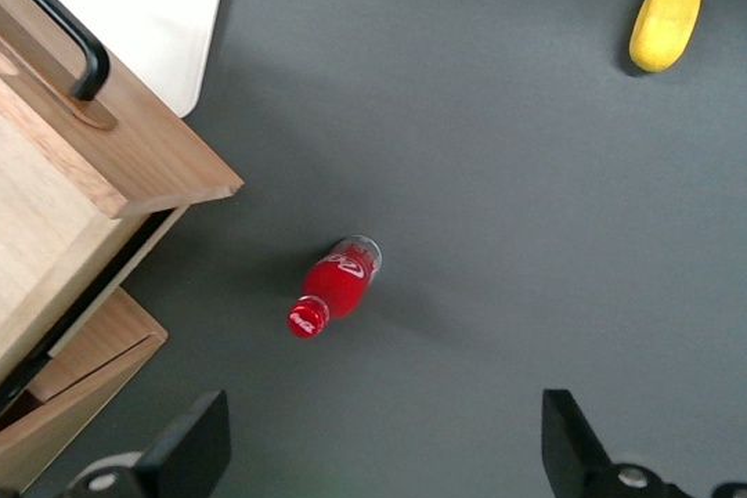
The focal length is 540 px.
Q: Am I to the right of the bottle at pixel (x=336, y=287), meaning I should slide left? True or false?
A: true
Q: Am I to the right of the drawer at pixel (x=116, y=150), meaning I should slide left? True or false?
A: true
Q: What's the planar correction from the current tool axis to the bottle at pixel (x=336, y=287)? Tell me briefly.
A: It's 57mm to the left and 44mm down.
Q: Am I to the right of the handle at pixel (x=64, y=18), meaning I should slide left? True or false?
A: true
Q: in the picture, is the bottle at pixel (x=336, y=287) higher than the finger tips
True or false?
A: True.
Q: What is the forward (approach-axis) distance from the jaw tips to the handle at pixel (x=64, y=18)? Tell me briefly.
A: 132mm or so.
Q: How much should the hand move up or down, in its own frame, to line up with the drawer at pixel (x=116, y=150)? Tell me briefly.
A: Shift 72mm up.
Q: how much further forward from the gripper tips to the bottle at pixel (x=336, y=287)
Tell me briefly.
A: Approx. 296mm.
